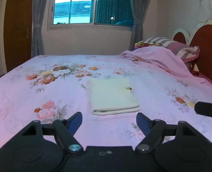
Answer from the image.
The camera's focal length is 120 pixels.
Estimate how far from the lens the pale yellow garment at column 112, row 96 is. Tell me briefly.
Approximately 47.0 centimeters.
Estimate how far from the lens the pink floral bed sheet at column 34, row 93 is. Tell me briefly.
Approximately 48.2 centimeters.
Estimate how far from the lens the bunched pink blanket at column 159, row 59 is. Tell me briefly.
Approximately 91.6 centimeters.
Estimate how far from the lens the point at column 15, row 95 is. Tell me briefly.
Approximately 45.5 centimeters.
